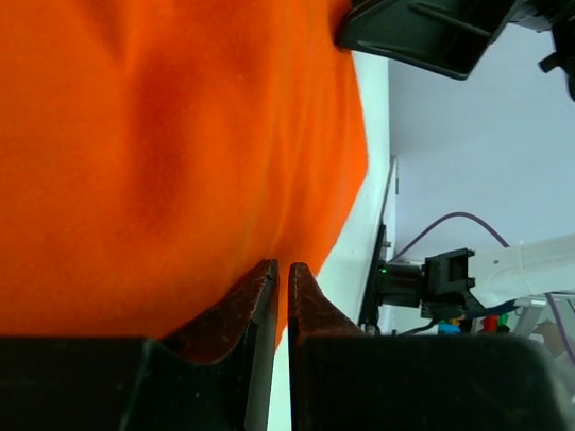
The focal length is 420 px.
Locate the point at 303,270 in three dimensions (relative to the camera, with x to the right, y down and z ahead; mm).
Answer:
(5, 17, 132)

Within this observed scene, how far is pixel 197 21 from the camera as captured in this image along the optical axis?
0.100 m

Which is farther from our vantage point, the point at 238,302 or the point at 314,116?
the point at 314,116

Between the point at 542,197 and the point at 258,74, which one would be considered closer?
the point at 258,74

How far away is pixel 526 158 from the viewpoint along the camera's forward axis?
0.728 metres

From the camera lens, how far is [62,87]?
7.1 cm

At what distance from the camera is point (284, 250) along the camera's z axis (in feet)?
0.525

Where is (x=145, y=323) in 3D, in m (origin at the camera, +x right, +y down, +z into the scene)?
(-0.032, 0.024, 0.093)

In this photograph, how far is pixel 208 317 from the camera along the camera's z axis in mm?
93

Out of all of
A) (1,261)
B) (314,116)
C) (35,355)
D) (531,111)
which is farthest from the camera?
(531,111)

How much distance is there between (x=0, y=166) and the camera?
0.065m

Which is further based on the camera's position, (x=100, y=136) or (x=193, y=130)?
(x=193, y=130)

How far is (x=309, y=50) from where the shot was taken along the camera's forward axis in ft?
0.518

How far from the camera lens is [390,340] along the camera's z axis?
0.034 m

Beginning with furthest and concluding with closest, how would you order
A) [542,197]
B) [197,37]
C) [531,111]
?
[542,197]
[531,111]
[197,37]

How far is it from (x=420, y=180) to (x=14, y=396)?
0.844 meters

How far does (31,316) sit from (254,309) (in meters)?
0.046

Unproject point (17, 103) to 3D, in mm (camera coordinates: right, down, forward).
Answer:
(-42, -17, 66)

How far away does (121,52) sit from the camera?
8.1 cm

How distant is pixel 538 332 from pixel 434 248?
0.381 m

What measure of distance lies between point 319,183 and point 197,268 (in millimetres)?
81

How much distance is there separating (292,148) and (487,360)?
0.411 ft

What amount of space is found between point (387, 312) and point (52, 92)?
2.651 ft
